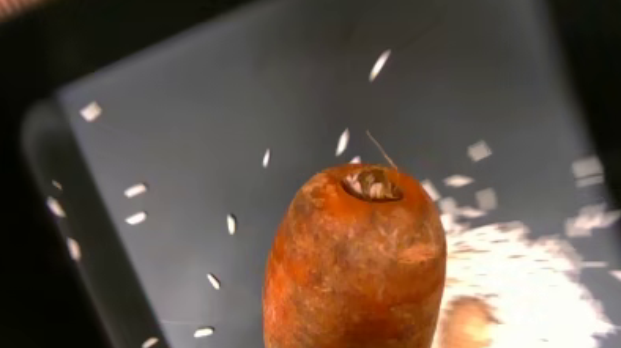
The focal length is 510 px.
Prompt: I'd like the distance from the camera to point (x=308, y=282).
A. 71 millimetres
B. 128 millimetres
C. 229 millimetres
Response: A

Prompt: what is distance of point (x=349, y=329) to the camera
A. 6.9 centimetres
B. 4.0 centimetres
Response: A

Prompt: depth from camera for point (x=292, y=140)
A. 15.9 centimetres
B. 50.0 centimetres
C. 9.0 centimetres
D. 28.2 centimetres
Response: A

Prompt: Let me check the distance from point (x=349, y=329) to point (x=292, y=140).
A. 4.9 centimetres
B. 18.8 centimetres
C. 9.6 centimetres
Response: C

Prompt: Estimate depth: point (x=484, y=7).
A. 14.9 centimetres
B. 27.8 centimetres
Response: A

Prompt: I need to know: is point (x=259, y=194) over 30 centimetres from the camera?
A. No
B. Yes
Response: A

